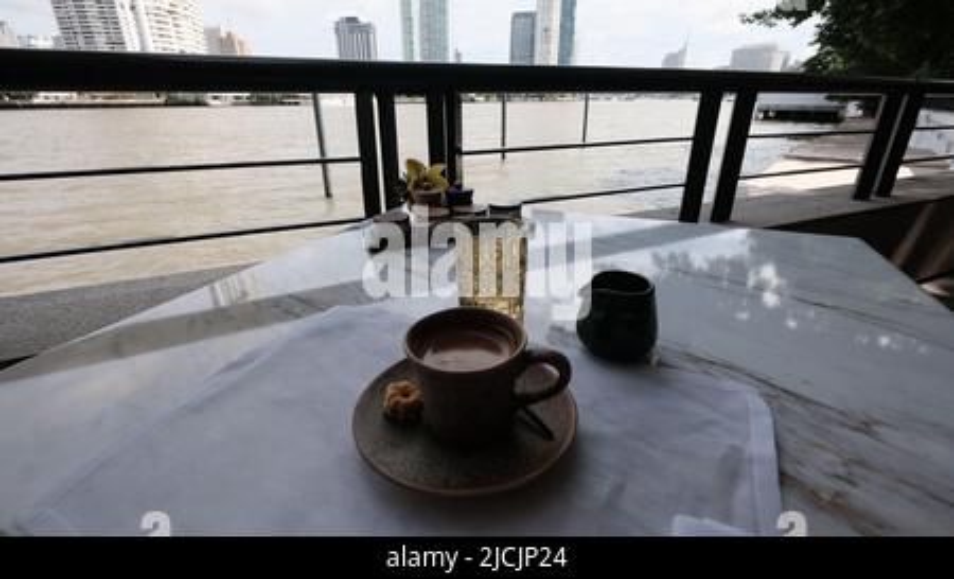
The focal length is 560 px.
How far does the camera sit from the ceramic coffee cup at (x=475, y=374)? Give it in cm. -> 33.1
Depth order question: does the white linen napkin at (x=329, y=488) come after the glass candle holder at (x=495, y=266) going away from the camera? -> no
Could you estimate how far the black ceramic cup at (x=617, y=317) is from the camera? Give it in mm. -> 445
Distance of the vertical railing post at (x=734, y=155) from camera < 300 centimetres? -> yes
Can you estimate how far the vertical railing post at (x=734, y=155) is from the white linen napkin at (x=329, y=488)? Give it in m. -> 1.639
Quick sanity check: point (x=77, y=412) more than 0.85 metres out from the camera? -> no
